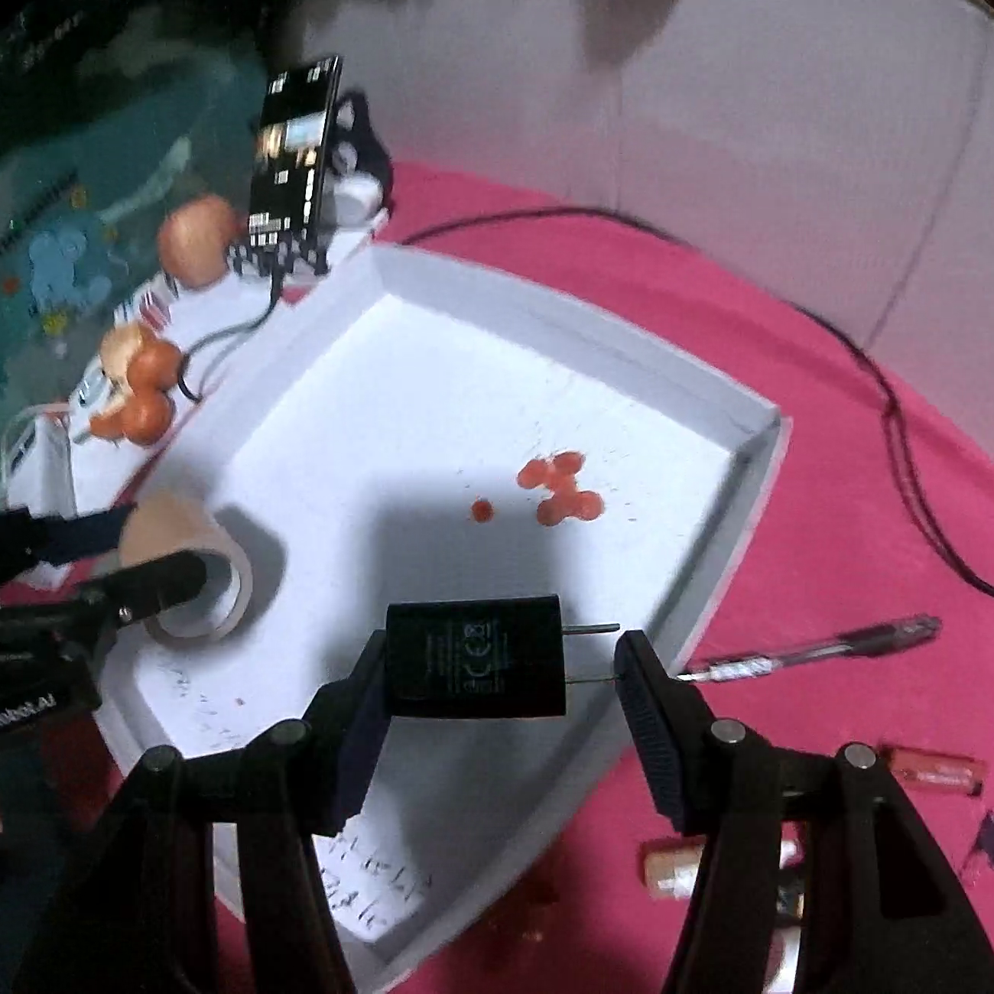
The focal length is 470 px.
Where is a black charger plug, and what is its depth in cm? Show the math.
Pixel: (475, 657)
Opposite edges: (498, 600), (503, 717)
Size in the image = √((503 − 498)² + (717 − 600)²) = 117 px
True size ≈ 2.7 cm
Distance from the camera = focal length × true size / size in the image = 470 × 2.7 / 117 = 10.8 cm
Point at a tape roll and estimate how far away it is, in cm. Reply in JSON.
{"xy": [164, 525], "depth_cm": 14.8}
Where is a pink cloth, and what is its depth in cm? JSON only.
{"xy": [857, 535], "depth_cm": 18.4}
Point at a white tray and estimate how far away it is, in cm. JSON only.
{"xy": [758, 489], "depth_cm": 16.1}
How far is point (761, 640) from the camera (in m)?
0.17
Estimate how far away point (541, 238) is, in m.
0.28
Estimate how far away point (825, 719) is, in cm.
15.6
